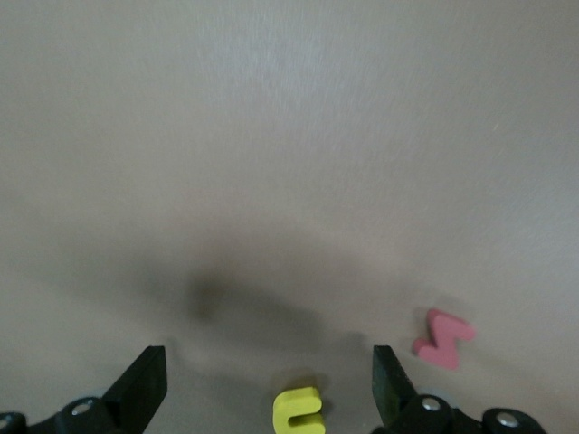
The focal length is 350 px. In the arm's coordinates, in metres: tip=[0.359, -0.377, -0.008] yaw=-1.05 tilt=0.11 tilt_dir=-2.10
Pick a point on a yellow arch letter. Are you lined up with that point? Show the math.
Yellow arch letter: pixel (298, 412)
Going straight down, the gripper lands at: (270, 353)
Error right in the image ≈ 0.013 m
Error up in the image ≈ -0.026 m
Image right, in the arm's axes = (cos(yaw), sin(yaw)) = (cos(-1.05), sin(-1.05)) = (0.498, -0.867)
Image up, in the arm's axes = (-sin(yaw), cos(yaw)) = (0.867, 0.498)
Move = error right × image right + error up × image up = 0.013 × (0.498, -0.867) + (-0.026) × (0.867, 0.498) = (-0.016, -0.024) m
Target = tip + move = (0.359, -0.377) + (-0.016, -0.024) = (0.343, -0.401) m
Length of the move = √((-0.016)² + (-0.024)²) = 0.029 m
Lined up (within 0.02 m)? 0.029 ≥ 0.02, so no
